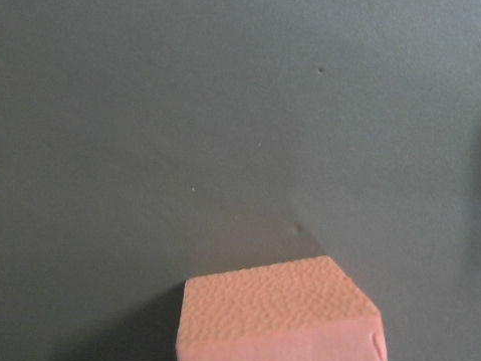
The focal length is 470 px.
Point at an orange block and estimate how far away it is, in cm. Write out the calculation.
Pixel: (280, 334)
Edge pixels: (179, 327), (383, 327)
Apparent size = 383 − 179 = 204 px
Actual size ≈ 6.1 cm
Distance = focal length × actual size ÷ apparent size = 470 × 6.1 ÷ 204 = 14.1 cm
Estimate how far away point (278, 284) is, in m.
0.169
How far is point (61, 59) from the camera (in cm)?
18.3
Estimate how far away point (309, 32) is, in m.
0.186
